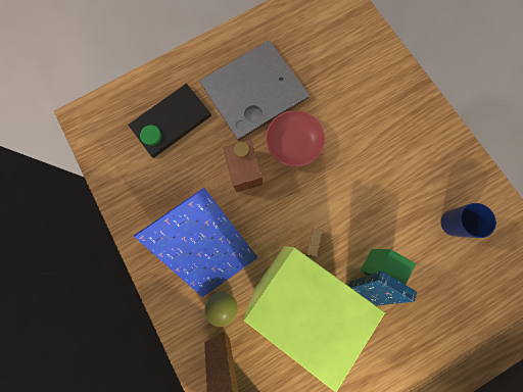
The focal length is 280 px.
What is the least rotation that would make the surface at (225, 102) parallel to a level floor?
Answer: 0 deg.
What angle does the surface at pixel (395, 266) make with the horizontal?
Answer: 0 deg.
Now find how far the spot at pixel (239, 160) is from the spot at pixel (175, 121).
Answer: 8.1 inches.
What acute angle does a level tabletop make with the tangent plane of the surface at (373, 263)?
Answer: 90 deg.
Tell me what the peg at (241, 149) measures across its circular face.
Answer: 1.2 inches.
